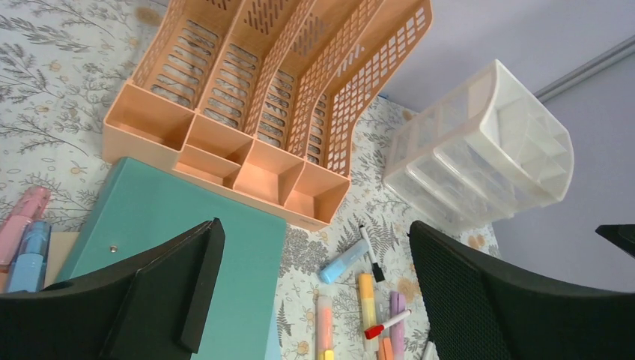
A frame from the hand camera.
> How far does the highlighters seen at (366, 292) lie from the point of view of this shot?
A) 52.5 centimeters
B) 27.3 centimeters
A
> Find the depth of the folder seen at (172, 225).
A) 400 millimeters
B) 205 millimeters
A
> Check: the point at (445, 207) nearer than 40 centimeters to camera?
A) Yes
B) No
B
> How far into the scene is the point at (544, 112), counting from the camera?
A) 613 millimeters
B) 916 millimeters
A
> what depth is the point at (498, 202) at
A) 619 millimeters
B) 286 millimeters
A
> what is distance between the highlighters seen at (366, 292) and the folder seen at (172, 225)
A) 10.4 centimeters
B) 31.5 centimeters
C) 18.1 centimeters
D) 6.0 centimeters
B
